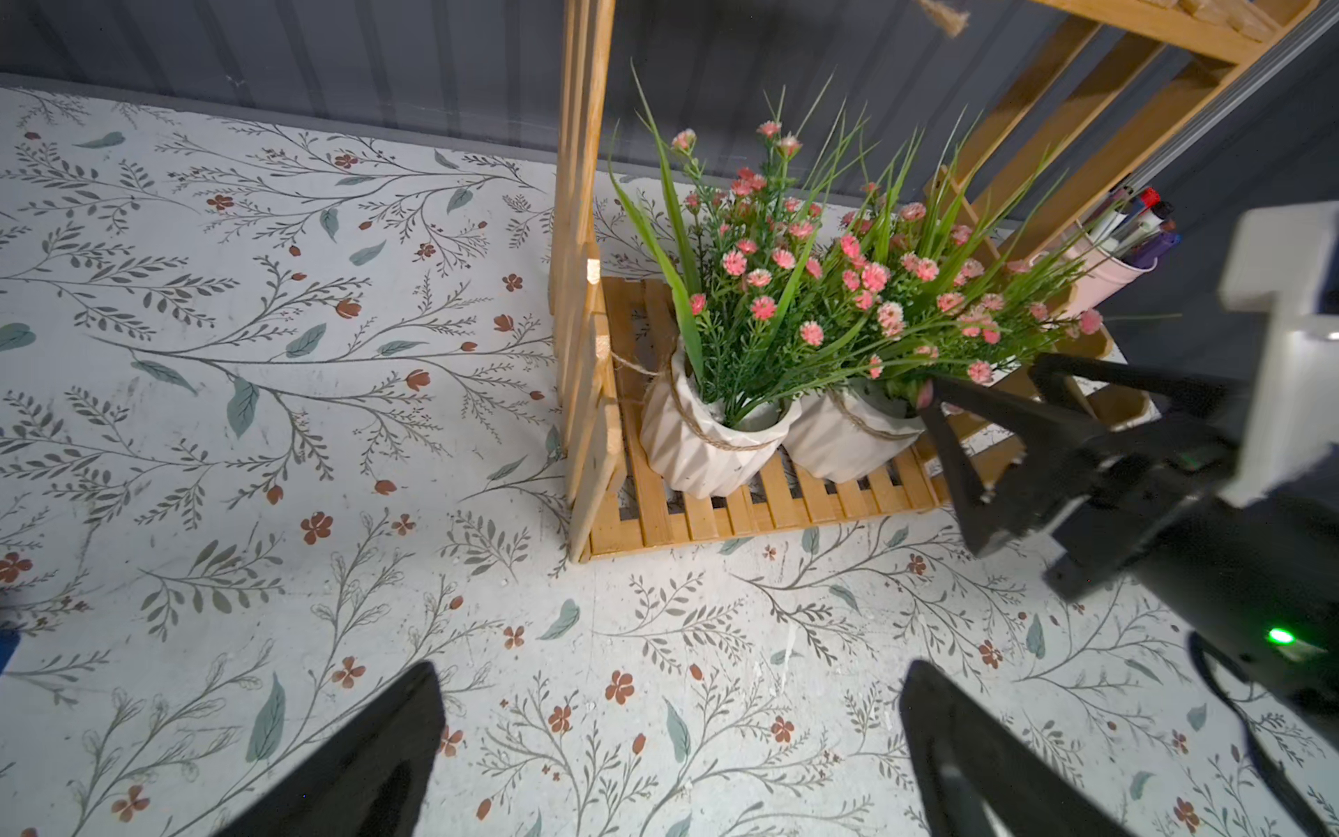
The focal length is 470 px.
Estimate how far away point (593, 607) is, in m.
0.293
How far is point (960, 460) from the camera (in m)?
0.222
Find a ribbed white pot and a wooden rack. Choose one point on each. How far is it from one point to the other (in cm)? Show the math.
Ribbed white pot: pixel (704, 469), depth: about 28.8 cm
Wooden rack: pixel (630, 533), depth: about 30.1 cm
Difference across the image: about 6.1 cm
Depth difference = 30.1 - 28.8 = 1.3 cm
Total distance = sqrt(difference across the image^2 + depth difference^2) = sqrt(6.1^2 + 1.3^2) = 6.2 cm
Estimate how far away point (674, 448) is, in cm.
28.9
